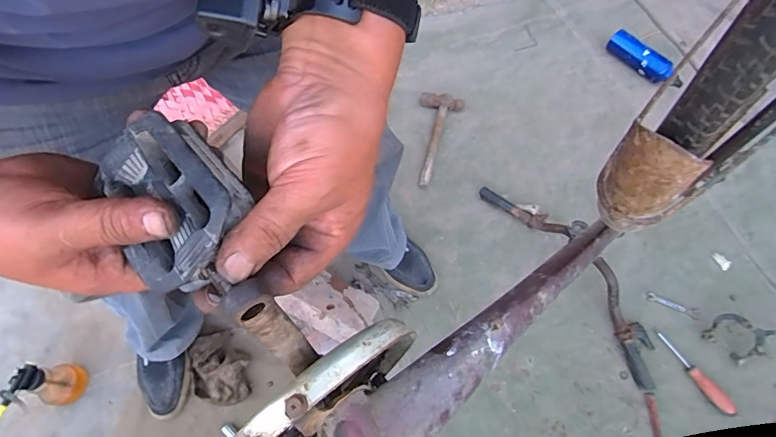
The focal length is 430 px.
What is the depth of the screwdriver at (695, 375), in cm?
86.8
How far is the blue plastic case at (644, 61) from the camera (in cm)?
125.2
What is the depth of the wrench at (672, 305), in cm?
93.6
